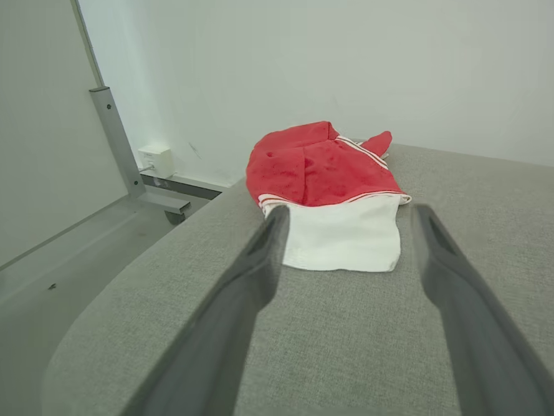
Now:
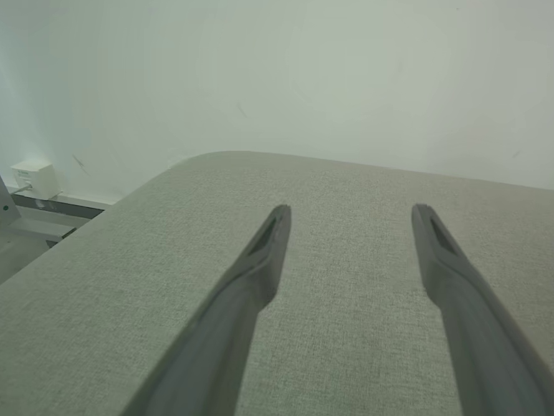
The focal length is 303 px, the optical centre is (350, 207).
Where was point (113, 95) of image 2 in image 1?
[227, 90]
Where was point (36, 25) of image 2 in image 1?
[168, 30]
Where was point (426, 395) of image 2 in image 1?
[537, 333]
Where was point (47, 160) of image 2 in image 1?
[167, 145]
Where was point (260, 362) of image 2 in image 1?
[393, 294]
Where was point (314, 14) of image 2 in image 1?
[411, 13]
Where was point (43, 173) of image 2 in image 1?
[164, 155]
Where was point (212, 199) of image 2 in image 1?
hidden
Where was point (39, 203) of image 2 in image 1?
[157, 181]
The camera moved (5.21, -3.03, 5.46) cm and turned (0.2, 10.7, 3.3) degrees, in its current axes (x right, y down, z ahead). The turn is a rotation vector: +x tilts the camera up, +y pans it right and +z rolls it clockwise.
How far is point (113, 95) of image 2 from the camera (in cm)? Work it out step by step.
Same point in image 1: (227, 90)
Lens distortion: too large to triangulate
Depth by eye ≈ 66.1 cm
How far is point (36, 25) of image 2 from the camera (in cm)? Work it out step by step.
Same point in image 1: (168, 30)
Lens distortion: too large to triangulate
Depth by eye ≈ 60.6 cm
